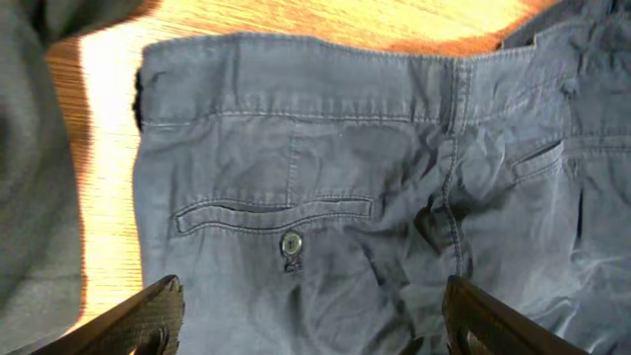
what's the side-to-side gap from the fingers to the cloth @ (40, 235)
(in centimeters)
left by 14.0 centimeters
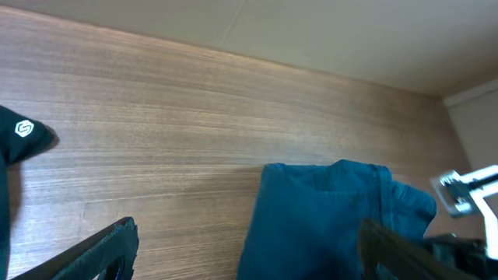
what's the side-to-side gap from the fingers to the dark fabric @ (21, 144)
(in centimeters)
left by 26.8 centimeters
